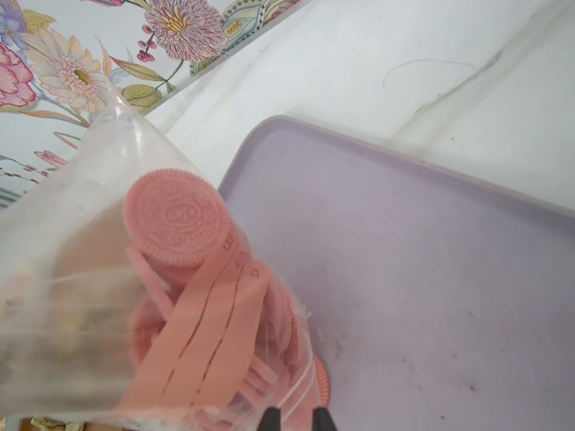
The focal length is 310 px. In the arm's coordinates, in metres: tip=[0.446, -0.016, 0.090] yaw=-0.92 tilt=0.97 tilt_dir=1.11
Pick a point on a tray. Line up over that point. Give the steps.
Tray: pixel (483, 324)
Going straight down, the gripper lands at: (377, 413)
Gap right in the image ≈ 0.053 m
Gap up in the image ≈ 0.036 m
Image right, in the arm's axes = (cos(yaw), sin(yaw)) = (cos(-0.92), sin(-0.92)) = (0.606, -0.796)
Image up, in the arm's axes = (-sin(yaw), cos(yaw)) = (0.796, 0.606)
Move = gap right × image right + gap up × image up = 0.053 × (0.606, -0.796) + 0.036 × (0.796, 0.606) = (0.061, -0.020) m
Goal = tip + move = (0.446, -0.016) + (0.061, -0.020) = (0.507, -0.036) m
Distance to move = √(0.061² + (-0.020)²) = 0.064 m
Lined up before moving (within 0.02 m)? 0.064 ≥ 0.02, so no
